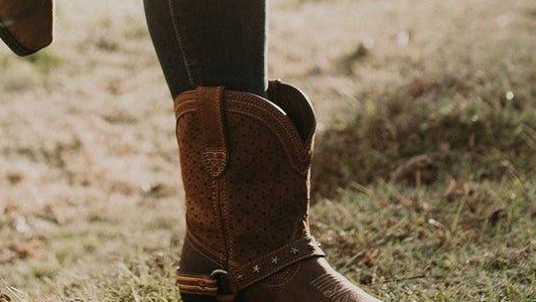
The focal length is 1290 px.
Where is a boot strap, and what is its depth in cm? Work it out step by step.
Position in the image: (249, 270)
Edge pixels: (181, 292), (321, 246)
Size in pixels = √((321 − 181)² + (292 − 246)²) = 147 px
Actual size ≈ 16.2 cm
Distance from the camera = focal length × actual size ÷ size in pixels = 1290 × 16.2 ÷ 147 = 142.2 cm
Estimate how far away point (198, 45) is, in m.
1.399
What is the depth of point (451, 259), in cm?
160.8
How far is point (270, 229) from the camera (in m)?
1.409
